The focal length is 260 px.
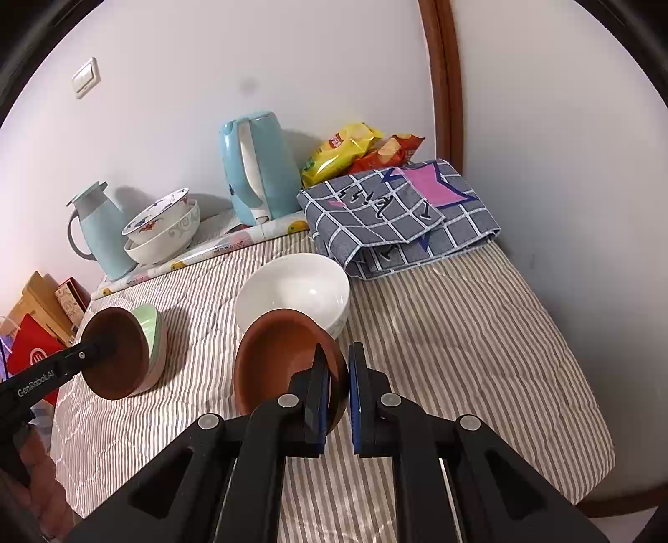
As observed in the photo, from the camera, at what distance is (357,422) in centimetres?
7.2

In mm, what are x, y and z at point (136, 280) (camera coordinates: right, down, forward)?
(-429, -9, 419)

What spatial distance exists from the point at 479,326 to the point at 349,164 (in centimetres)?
35.6

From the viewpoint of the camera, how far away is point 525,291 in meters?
0.272

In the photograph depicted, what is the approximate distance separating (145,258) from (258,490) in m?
0.518

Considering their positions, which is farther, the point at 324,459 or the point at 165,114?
the point at 165,114

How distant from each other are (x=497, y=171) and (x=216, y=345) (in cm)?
58.0

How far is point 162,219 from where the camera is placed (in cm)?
38.8

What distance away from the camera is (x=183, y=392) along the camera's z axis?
252 mm

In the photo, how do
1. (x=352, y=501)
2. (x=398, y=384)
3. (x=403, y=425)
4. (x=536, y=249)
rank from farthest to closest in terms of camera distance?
(x=536, y=249) → (x=398, y=384) → (x=352, y=501) → (x=403, y=425)

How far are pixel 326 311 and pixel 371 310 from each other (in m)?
0.056

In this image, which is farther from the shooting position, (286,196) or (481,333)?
(286,196)

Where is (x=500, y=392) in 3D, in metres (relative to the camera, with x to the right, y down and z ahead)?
(0.158, 0.105, 0.200)

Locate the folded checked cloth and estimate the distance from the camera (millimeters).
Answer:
(397,217), 355 millimeters

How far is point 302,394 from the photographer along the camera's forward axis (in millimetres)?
83

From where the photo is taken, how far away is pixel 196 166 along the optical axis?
1.570 ft

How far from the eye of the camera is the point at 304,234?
16.72 inches

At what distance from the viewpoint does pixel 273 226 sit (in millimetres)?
411

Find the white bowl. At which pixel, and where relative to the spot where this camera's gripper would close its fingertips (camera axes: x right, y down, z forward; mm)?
[292,293], offset (-55, -27, 169)
